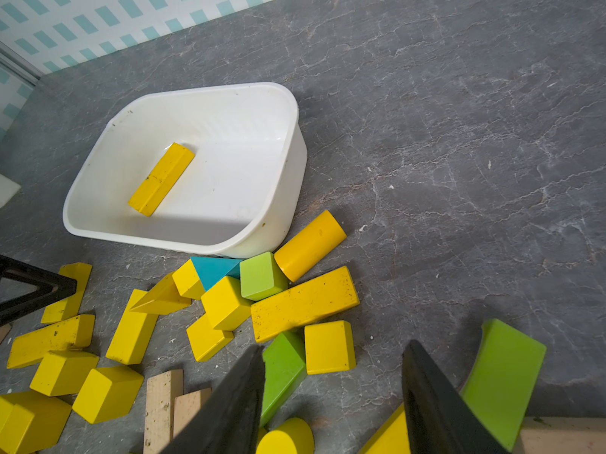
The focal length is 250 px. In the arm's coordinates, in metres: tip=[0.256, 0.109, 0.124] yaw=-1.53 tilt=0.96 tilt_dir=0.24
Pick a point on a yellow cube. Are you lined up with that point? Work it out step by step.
Yellow cube: pixel (329, 356)
Spot straight below the gripper: (371, 361)
Error right in the picture ≈ -0.025 m
Error up in the picture ≈ 0.003 m
Picture right, in the arm's axes = (cos(yaw), sin(yaw)) = (cos(-1.53), sin(-1.53)) = (0.041, -0.999)
Picture up, in the arm's axes = (-sin(yaw), cos(yaw)) = (0.999, 0.041)
Move = error right × picture right + error up × picture up = -0.025 × (0.041, -0.999) + 0.003 × (0.999, 0.041) = (0.002, 0.025) m
Target = tip + move = (0.256, 0.109) + (0.002, 0.025) = (0.258, 0.134) m
Length of the move = √(0.002² + 0.025²) = 0.025 m
Lined up (within 0.02 m)? 0.025 ≥ 0.02, so no
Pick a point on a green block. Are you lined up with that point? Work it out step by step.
Green block: pixel (283, 366)
Spot straight below the gripper: (371, 361)
Error right in the picture ≈ -0.059 m
Error up in the picture ≈ -0.003 m
Picture right, in the arm's axes = (cos(yaw), sin(yaw)) = (cos(-1.53), sin(-1.53)) = (0.041, -0.999)
Picture up, in the arm's axes = (-sin(yaw), cos(yaw)) = (0.999, 0.041)
Move = error right × picture right + error up × picture up = -0.059 × (0.041, -0.999) + (-0.003) × (0.999, 0.041) = (-0.005, 0.059) m
Target = tip + move = (0.256, 0.109) + (-0.005, 0.059) = (0.251, 0.168) m
Length of the move = √((-0.005)² + 0.059²) = 0.059 m
Lined up (within 0.02 m)? 0.059 ≥ 0.02, so no
